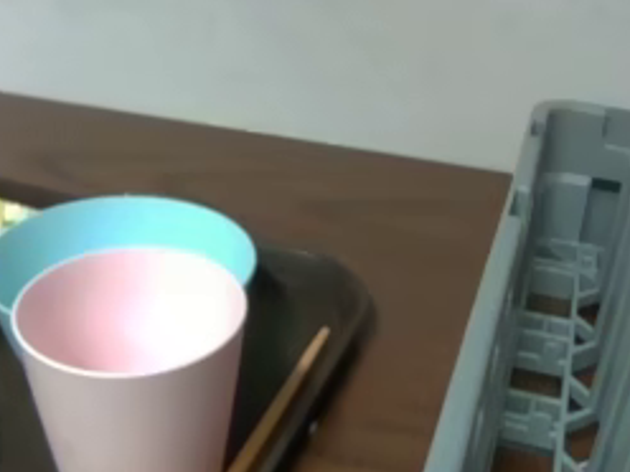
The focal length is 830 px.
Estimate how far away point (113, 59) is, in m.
0.636
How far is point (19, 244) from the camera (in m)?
0.369
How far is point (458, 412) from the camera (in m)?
0.226
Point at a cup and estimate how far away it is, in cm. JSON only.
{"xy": [130, 315], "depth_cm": 30.5}
